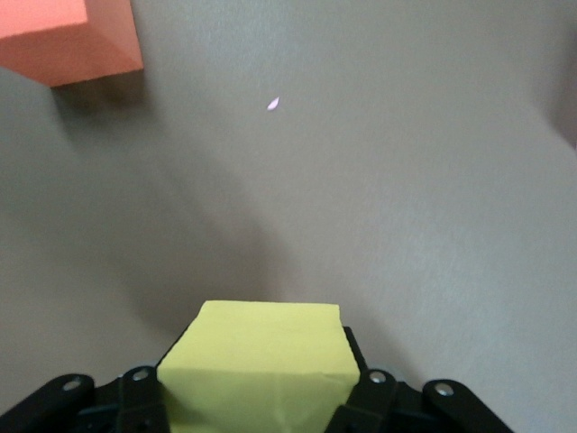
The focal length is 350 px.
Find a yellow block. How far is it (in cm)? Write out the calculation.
Location: (253, 367)
Edges: (159, 367), (356, 367)
Span in pixels = 356 − 159 = 197 px
Physical span ≈ 6.5 cm
Distance from the camera = focal length × physical span / span in pixels = 350 × 6.5 / 197 = 11.5 cm
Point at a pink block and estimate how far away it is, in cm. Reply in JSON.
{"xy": [59, 42], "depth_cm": 15.7}
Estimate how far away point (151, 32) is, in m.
0.202
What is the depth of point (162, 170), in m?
0.212
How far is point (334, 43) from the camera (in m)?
0.205
